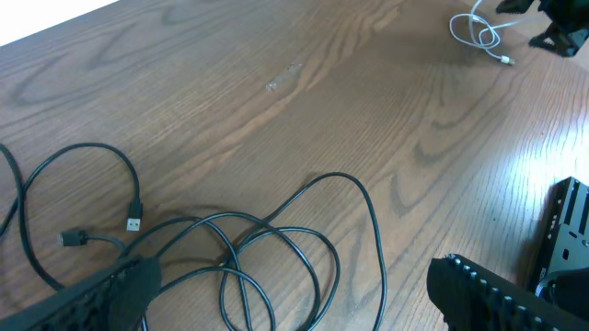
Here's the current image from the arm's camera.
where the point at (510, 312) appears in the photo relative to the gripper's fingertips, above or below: Below.
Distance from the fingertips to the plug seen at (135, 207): 290 millimetres.
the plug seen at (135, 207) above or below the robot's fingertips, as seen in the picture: Above.
